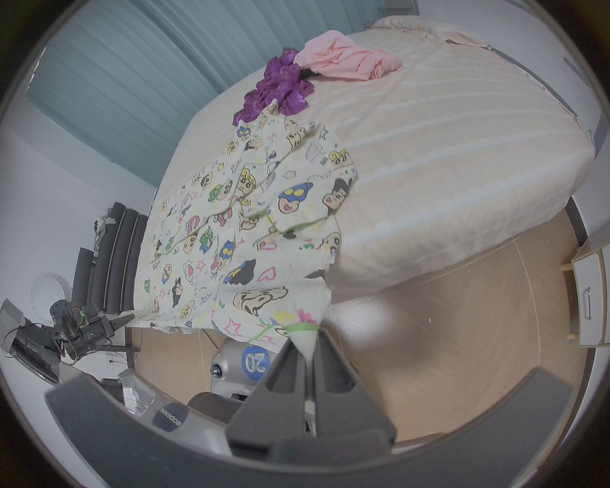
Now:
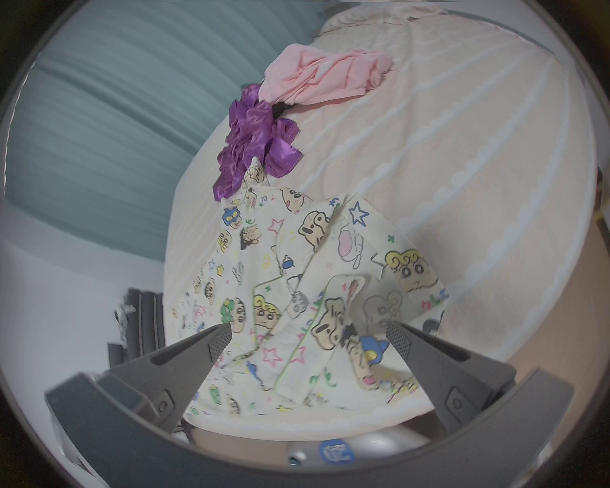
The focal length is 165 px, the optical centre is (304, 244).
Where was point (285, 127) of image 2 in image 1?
[304, 87]
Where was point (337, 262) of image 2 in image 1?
[302, 159]
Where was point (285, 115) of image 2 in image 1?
[308, 80]
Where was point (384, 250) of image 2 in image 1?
[330, 151]
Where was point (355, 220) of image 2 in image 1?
[320, 136]
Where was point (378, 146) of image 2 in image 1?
[355, 108]
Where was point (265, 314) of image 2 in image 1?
[246, 182]
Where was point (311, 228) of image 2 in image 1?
[294, 135]
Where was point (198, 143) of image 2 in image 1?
[227, 84]
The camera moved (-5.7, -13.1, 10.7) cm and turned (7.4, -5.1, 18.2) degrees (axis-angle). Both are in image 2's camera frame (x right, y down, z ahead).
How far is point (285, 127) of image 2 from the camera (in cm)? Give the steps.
In image 1: (304, 87)
Lens distortion: too large to triangulate
Depth by eye: about 32.4 cm
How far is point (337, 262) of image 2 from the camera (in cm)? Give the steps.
In image 1: (302, 159)
Lens distortion: too large to triangulate
Depth by eye: about 18.4 cm
